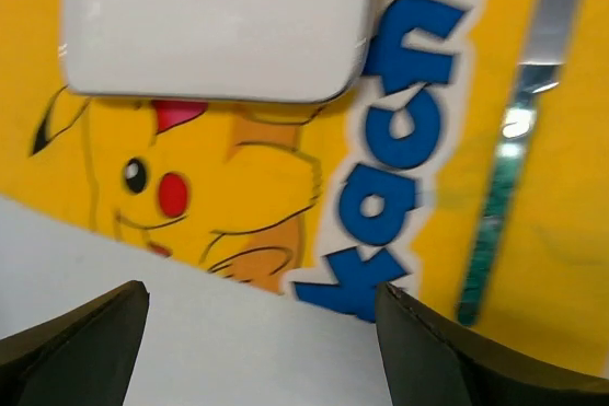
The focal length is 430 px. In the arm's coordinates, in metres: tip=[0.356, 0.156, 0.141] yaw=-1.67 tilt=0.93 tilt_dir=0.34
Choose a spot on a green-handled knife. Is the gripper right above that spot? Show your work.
Green-handled knife: at (544, 54)
Going straight down, the gripper lands at: (371, 259)
Gap right in the picture ≈ 0.085 m
Gap up in the picture ≈ 0.105 m
Picture right, in the arm's axes = (cos(yaw), sin(yaw)) = (cos(-1.67), sin(-1.67)) = (-0.099, -0.995)
Picture up, in the arm's axes = (-sin(yaw), cos(yaw)) = (0.995, -0.099)
Move = gap right * picture right + gap up * picture up = 0.085 * (-0.099, -0.995) + 0.105 * (0.995, -0.099) = (0.096, -0.095) m
Goal = tip + move = (0.356, 0.156) + (0.096, -0.095) = (0.452, 0.061) m
Length of the move = sqrt(0.096^2 + (-0.095)^2) = 0.135 m
Lined up (within 0.02 m)? 0.135 >= 0.02, so no
